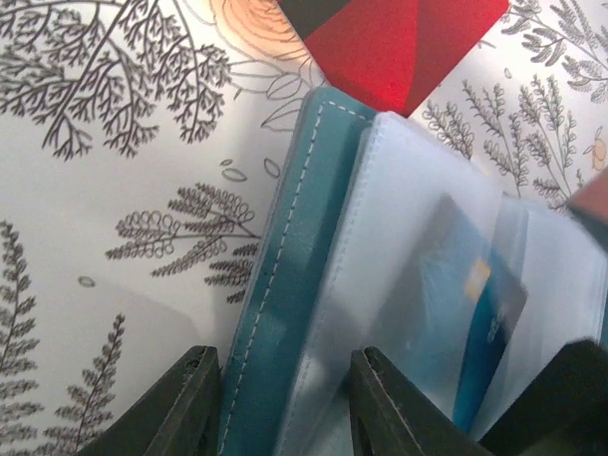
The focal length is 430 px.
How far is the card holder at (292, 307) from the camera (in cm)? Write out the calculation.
Actual size ≈ 1.4 cm
Edges: (257, 266), (319, 284)
Apparent size = √((319 - 257)² + (284 - 266)²) = 65 px
Distance = focal length × actual size / apparent size = 430 × 1.4 / 65 = 9.3 cm
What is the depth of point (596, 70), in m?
0.182
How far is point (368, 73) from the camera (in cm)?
12.1
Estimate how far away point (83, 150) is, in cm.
8.6
